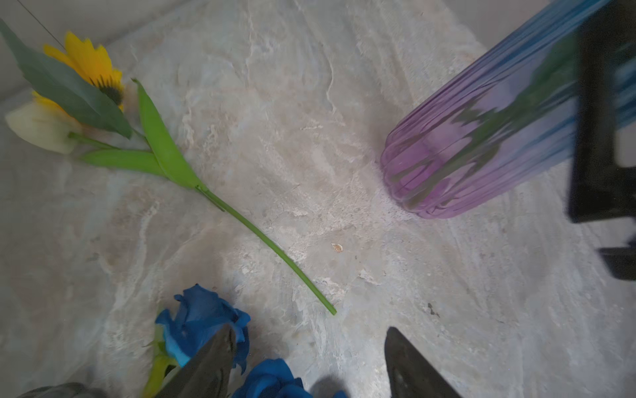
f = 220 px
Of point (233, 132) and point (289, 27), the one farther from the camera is point (289, 27).
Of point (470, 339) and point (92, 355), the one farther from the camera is point (470, 339).
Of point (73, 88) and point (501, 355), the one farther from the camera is point (501, 355).
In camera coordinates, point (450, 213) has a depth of 0.215m.
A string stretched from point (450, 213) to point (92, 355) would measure 0.331m.
